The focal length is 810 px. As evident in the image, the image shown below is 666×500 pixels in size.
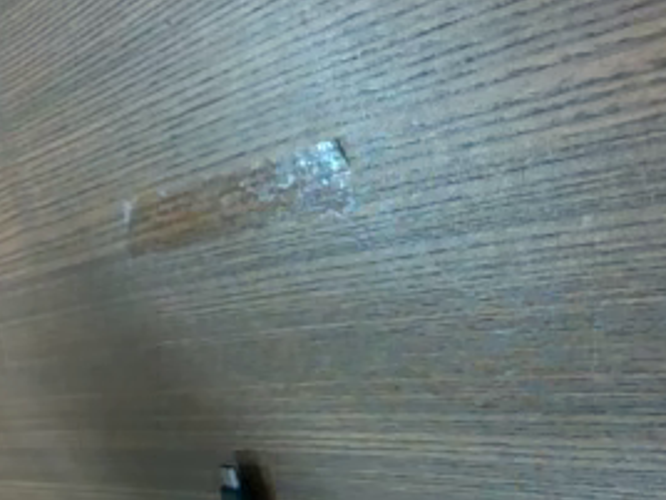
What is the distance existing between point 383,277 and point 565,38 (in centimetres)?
6.7

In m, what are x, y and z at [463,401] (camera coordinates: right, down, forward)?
(0.029, 0.034, 0.181)

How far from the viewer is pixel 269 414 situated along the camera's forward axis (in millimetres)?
222

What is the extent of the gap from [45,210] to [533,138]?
0.595ft

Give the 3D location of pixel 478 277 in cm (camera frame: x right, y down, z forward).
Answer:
(3.1, 0.6, 17.3)

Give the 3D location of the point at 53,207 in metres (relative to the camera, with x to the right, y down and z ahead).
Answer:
(-0.096, -0.014, 0.273)

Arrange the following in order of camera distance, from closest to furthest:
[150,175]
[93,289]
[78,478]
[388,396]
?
[388,396] → [150,175] → [93,289] → [78,478]

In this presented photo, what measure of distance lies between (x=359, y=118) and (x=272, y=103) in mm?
27

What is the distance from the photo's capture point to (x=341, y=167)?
0.191 metres

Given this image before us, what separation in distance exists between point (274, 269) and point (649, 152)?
9.9 cm

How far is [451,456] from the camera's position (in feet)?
0.609

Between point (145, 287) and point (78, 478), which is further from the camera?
point (78, 478)

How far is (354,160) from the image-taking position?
188mm

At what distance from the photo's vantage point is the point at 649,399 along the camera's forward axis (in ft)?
0.504

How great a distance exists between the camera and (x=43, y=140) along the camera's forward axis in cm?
26.9

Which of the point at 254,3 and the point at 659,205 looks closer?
the point at 659,205

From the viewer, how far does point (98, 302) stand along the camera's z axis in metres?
0.266

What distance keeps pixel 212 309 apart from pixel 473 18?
0.112 meters

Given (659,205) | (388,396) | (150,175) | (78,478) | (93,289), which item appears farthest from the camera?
(78,478)

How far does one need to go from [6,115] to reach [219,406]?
5.23 inches

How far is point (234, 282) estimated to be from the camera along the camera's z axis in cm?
22.2

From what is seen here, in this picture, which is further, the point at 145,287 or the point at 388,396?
the point at 145,287

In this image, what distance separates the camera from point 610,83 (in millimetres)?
148
